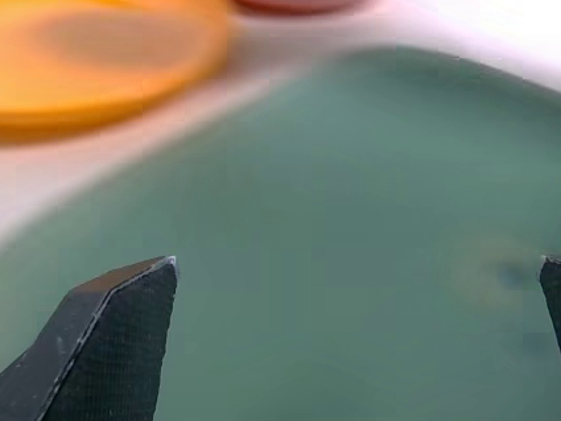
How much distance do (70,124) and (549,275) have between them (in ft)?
0.725

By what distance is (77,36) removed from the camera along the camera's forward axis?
311mm

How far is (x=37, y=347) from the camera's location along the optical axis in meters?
0.066

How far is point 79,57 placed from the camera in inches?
11.54

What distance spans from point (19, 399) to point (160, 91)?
21.9cm

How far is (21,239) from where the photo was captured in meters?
0.193

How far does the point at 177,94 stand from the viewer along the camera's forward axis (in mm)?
278

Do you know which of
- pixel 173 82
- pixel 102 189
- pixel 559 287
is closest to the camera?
pixel 559 287

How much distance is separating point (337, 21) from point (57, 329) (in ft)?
1.119

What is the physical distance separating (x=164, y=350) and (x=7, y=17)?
30.0 centimetres

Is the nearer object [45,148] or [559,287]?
[559,287]

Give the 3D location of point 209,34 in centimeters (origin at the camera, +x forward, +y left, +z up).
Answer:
(31.6, 4.2, 10.4)

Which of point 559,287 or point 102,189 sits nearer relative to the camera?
point 559,287

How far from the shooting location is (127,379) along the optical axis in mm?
77

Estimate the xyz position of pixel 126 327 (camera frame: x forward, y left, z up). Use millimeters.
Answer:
(78, 23, -18)

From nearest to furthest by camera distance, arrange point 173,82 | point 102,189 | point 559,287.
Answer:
point 559,287 → point 102,189 → point 173,82

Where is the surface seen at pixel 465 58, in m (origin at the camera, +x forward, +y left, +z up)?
(0.336, -0.121, 0.099)

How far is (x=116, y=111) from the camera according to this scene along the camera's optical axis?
0.248m

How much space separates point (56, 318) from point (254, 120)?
20.1 centimetres

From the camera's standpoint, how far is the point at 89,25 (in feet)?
1.055

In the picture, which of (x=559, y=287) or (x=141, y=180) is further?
(x=141, y=180)

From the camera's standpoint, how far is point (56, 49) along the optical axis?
0.297m

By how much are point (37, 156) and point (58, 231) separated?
0.174 feet
